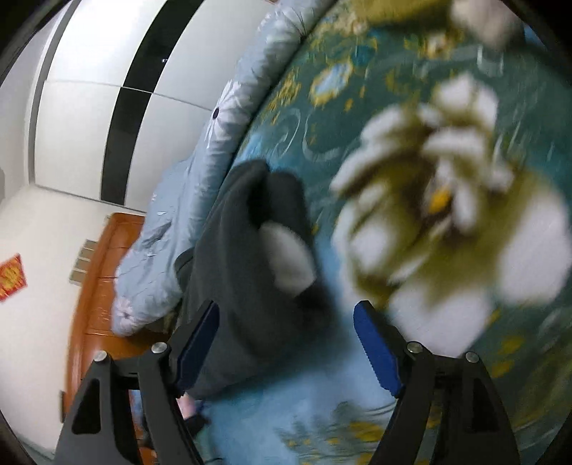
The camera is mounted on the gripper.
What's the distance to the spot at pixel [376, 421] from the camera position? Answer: Depth: 9.0 cm.
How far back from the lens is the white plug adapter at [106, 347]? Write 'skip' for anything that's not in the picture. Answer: skip
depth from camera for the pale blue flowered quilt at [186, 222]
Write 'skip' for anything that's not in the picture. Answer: Roughly 59.3 cm from the viewpoint.
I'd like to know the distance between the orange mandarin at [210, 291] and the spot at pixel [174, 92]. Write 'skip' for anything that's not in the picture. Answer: skip
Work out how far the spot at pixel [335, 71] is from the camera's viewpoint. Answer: Close to 19.7 cm.
